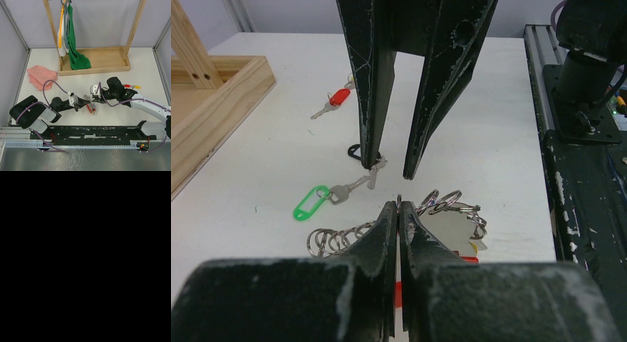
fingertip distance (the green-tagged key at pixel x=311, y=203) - 181 mm
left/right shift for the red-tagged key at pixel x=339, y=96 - 97 mm to the left
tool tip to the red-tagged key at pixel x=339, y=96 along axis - 300 mm
